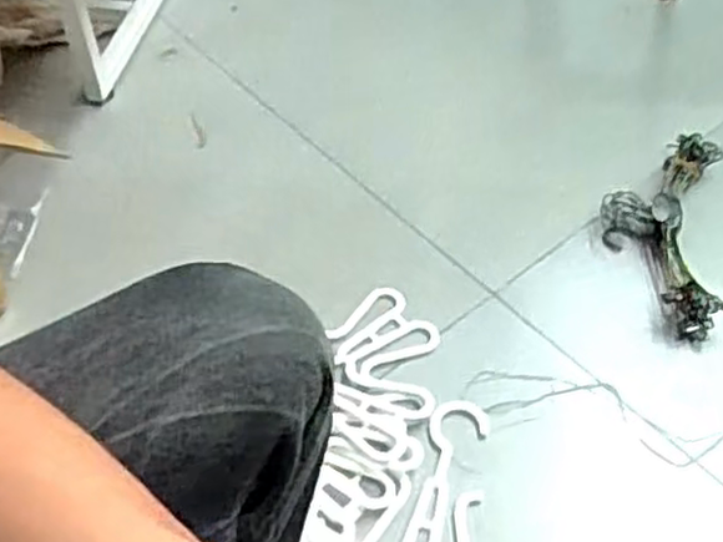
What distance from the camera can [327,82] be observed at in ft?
4.244

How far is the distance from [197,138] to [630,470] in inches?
25.86

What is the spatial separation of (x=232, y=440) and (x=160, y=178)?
29.09 inches

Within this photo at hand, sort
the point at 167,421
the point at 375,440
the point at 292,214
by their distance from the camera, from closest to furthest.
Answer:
the point at 167,421
the point at 375,440
the point at 292,214

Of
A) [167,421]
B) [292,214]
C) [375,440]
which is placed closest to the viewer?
[167,421]

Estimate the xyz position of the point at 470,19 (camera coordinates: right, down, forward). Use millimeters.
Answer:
(169, -390, 1335)

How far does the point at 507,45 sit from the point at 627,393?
0.597m

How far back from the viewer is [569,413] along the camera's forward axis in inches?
34.84

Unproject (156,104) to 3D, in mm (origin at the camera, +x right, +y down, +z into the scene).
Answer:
(-268, -220, 1166)

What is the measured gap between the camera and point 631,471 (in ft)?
2.771

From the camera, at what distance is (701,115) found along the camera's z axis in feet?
3.703

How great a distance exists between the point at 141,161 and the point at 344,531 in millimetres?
544

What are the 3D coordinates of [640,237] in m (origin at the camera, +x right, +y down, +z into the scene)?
(0.325, -0.039, 1.011)

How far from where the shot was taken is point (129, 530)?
342 mm

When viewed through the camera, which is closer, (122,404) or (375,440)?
(122,404)

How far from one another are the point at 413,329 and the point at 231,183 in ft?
1.069

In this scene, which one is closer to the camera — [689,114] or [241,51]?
[689,114]

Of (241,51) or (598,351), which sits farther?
(241,51)

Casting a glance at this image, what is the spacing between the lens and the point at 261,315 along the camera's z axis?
43.8 cm

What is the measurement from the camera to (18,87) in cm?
126.8

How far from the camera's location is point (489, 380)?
0.905 meters

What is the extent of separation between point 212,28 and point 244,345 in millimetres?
956

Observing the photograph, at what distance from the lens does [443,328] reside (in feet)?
3.096
